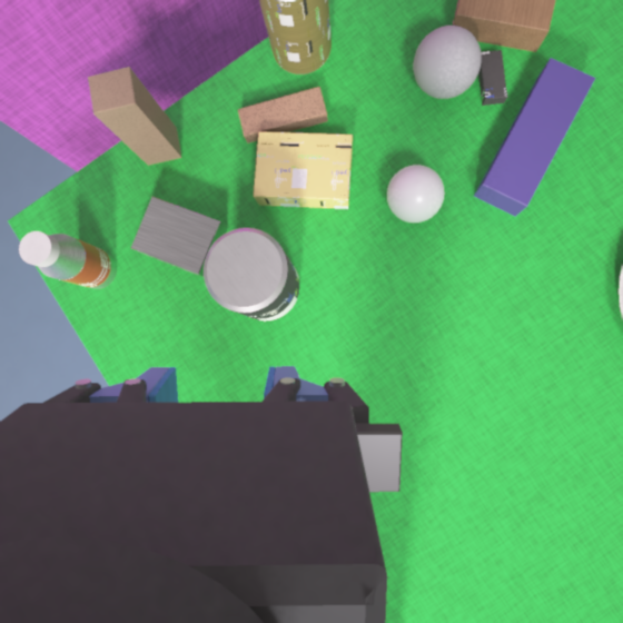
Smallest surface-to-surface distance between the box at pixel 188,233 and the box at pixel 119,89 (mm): 49 millimetres
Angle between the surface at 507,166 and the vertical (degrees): 90 deg
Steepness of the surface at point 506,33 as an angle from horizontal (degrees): 90 deg
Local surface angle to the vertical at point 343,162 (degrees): 90 deg
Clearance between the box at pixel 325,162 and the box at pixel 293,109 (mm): 6 millimetres
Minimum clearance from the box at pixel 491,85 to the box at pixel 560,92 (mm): 18 millimetres
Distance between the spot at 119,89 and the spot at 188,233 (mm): 144 millimetres
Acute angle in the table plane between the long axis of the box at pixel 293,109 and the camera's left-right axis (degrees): 14 deg
